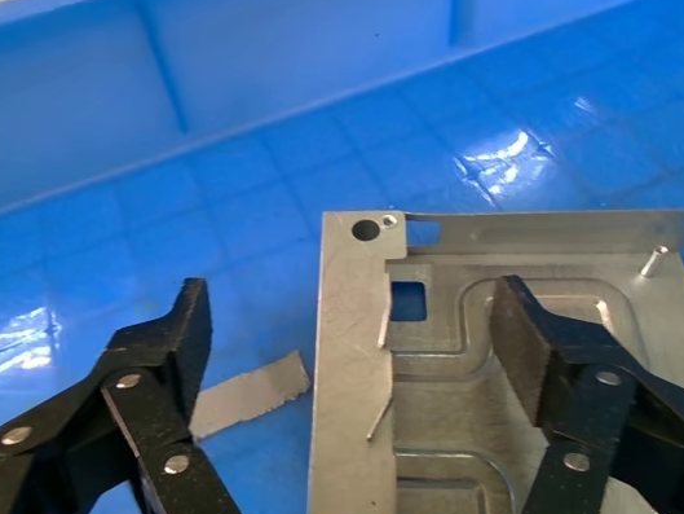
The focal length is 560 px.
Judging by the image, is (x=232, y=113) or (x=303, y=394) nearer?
(x=303, y=394)

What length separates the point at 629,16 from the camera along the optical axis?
417 millimetres

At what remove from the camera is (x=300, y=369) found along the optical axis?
26.2 centimetres

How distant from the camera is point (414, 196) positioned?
1.062 feet

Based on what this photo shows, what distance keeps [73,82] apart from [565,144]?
0.282m

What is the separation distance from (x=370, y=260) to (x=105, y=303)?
0.477ft

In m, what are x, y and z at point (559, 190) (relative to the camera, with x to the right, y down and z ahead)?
(0.120, -0.037, 0.321)

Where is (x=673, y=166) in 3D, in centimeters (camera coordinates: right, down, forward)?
(18.5, -5.1, 32.6)

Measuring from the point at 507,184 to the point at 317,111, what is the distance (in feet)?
0.433

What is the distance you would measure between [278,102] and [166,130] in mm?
73

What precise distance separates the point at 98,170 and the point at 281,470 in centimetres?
22.0

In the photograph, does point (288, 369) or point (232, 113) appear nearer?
point (288, 369)

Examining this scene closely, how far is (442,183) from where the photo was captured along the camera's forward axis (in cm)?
32.8

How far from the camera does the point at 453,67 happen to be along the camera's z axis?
0.392m

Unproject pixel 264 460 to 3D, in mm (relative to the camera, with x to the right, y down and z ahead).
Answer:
(-34, 88, 240)

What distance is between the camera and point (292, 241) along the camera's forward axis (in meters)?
0.309

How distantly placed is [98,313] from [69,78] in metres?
0.128

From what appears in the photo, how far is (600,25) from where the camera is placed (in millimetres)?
412

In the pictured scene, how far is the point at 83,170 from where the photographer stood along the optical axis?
340 mm

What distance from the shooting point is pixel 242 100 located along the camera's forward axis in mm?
350
